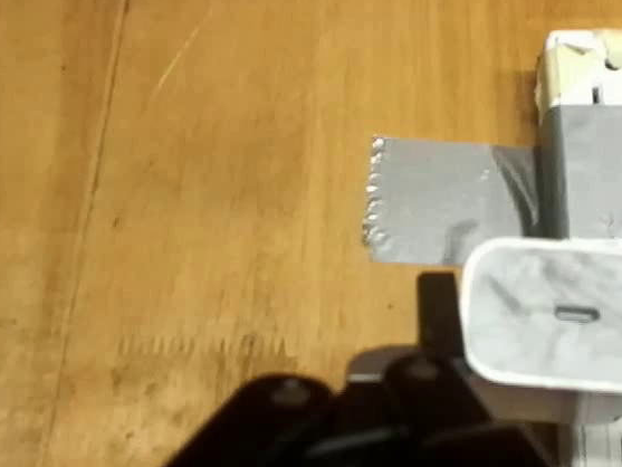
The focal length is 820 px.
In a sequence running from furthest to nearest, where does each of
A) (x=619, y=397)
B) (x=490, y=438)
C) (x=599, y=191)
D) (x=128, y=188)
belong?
(x=128, y=188) > (x=599, y=191) > (x=619, y=397) > (x=490, y=438)

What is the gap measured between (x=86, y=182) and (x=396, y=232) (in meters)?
0.113

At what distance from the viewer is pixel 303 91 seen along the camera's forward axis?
0.317m

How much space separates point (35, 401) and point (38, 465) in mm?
21

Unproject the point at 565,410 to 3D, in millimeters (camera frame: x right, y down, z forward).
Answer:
(50, 35, 153)

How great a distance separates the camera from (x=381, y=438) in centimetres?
11.2

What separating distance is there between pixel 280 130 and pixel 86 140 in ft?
0.232

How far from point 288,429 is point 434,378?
0.079 feet

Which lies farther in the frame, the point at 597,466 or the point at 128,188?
the point at 128,188

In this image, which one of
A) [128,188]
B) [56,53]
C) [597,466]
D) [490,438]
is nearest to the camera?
[490,438]

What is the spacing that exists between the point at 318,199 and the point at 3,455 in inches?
5.15

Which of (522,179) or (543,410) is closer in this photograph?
(543,410)

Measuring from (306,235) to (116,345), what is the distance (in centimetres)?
7.3

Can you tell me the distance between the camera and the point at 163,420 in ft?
0.883

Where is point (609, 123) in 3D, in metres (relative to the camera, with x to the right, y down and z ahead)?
(0.098, -0.037, 0.263)

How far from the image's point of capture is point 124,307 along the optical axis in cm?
28.8

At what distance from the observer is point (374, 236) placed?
0.944 feet

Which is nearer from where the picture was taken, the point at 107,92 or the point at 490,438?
the point at 490,438

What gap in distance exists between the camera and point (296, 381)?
119 millimetres

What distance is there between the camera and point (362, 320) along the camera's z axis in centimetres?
27.5

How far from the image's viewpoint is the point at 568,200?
0.832 ft

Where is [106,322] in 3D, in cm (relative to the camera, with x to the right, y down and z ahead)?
(-6.7, 3.0, 28.6)

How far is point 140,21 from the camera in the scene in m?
0.340
